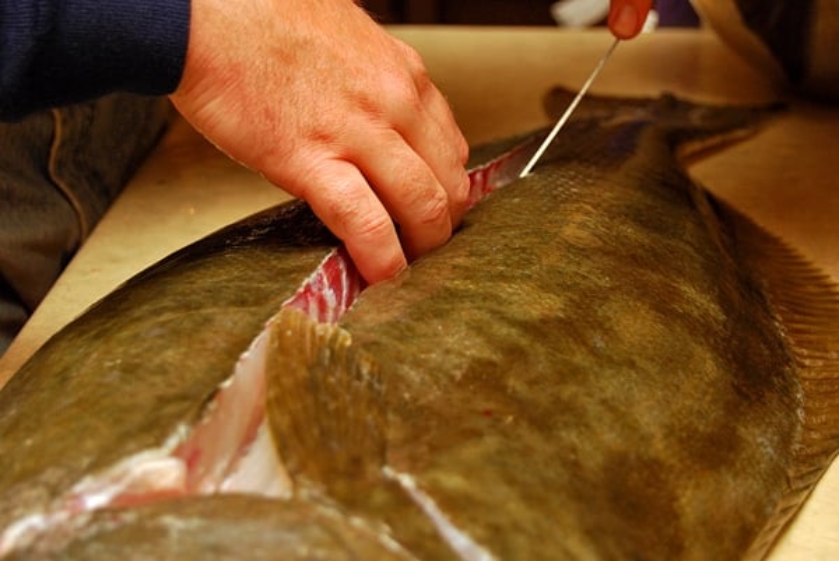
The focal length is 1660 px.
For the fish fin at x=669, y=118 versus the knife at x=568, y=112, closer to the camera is the knife.
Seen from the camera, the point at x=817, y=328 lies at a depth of 37.1 inches.
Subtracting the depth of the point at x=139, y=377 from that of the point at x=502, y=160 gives 11.5 inches.
